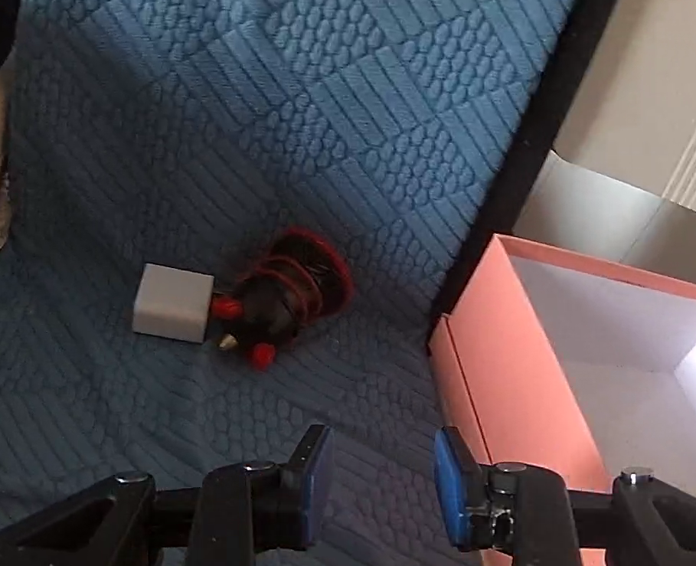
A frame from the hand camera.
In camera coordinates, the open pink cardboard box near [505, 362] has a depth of 368 mm.
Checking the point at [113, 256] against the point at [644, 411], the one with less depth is the point at [113, 256].
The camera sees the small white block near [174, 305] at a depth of 391 mm.
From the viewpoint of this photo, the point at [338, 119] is 385 mm away.
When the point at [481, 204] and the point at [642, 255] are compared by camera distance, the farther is the point at [642, 255].
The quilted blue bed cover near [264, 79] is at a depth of 365 mm.
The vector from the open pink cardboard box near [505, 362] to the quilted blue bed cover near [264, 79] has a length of 249 mm.
